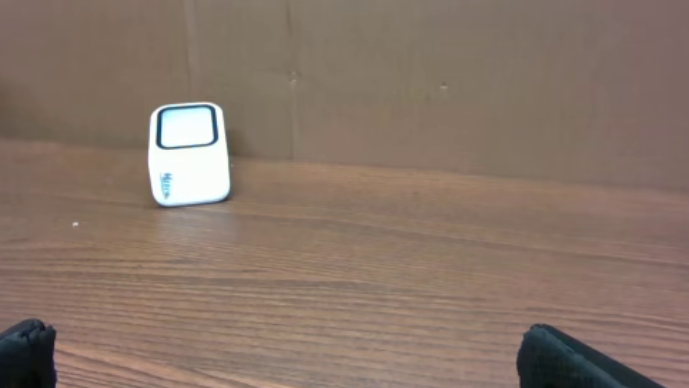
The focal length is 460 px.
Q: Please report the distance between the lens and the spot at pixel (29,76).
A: 666 millimetres
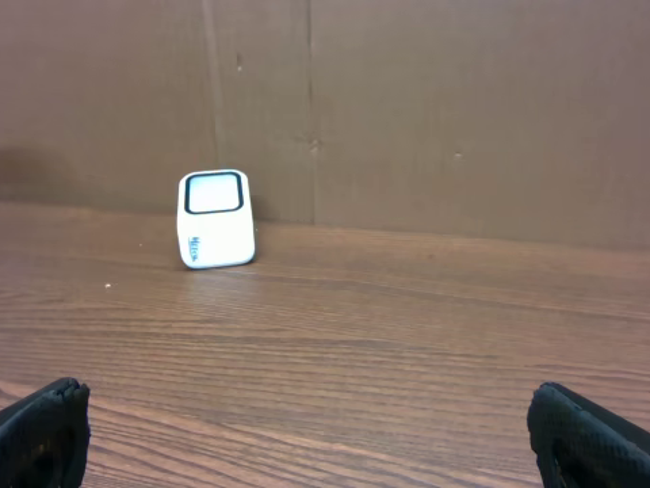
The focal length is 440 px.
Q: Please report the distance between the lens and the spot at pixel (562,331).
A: 415 millimetres
